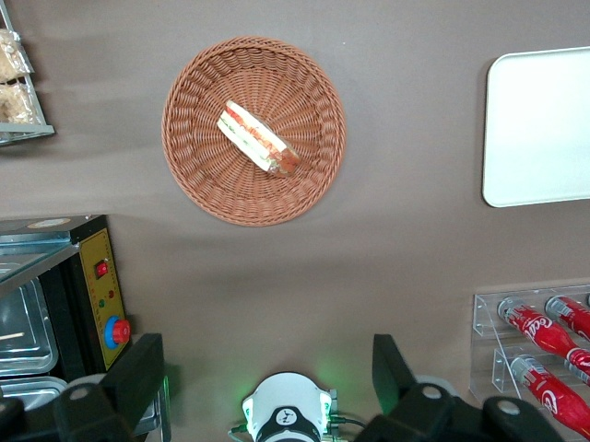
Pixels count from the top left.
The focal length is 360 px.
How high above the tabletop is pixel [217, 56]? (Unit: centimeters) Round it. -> 5 cm
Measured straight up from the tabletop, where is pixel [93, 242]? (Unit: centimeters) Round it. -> 7 cm
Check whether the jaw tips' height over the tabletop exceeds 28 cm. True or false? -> True
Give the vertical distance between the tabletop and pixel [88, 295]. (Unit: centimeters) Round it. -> 12 cm
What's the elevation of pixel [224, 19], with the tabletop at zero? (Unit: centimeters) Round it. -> 0 cm
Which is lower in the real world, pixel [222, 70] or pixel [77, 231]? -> Pixel [222, 70]
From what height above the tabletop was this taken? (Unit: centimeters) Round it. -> 65 cm
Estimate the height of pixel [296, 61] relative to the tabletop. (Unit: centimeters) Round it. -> 5 cm
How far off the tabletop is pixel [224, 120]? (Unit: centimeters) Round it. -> 5 cm
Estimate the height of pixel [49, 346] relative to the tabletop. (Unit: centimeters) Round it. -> 15 cm
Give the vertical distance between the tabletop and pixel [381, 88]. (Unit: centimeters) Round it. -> 0 cm
